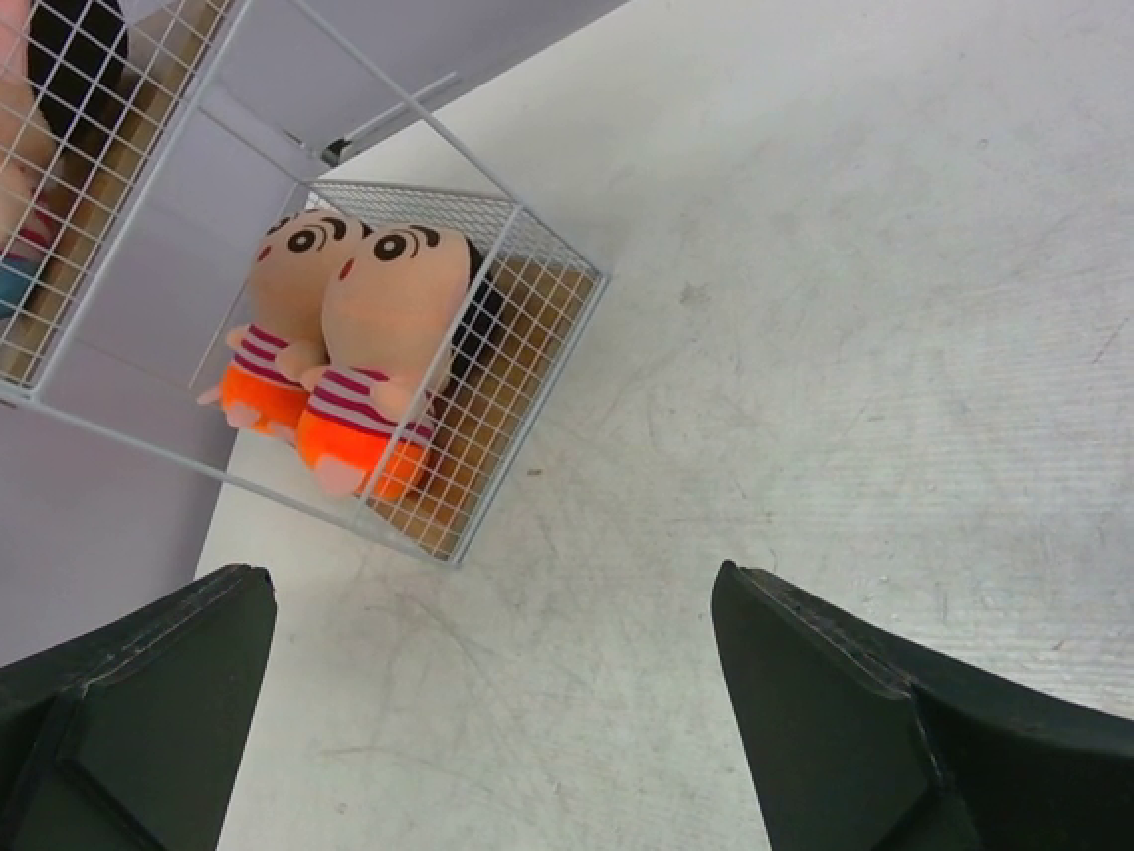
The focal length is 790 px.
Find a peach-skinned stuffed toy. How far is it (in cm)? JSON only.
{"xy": [261, 396], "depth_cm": 56.1}
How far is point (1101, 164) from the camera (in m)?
0.297
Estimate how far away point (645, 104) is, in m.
0.495
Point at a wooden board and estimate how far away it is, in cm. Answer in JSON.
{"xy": [548, 299], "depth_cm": 44.3}
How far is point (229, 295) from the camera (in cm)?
77.1
